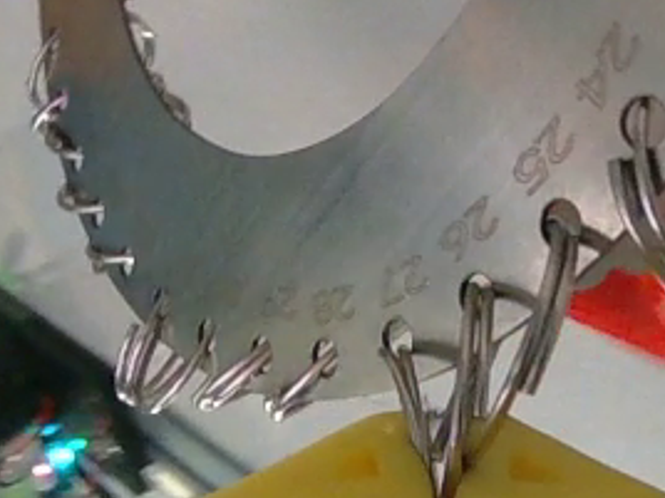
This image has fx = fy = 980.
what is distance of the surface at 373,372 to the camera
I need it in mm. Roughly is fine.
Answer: ~101 mm
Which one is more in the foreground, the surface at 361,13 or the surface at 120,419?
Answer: the surface at 361,13
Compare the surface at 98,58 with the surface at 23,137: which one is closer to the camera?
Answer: the surface at 98,58
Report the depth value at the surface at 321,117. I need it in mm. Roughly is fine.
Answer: ~213 mm
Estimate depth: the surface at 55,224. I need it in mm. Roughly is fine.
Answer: ~393 mm
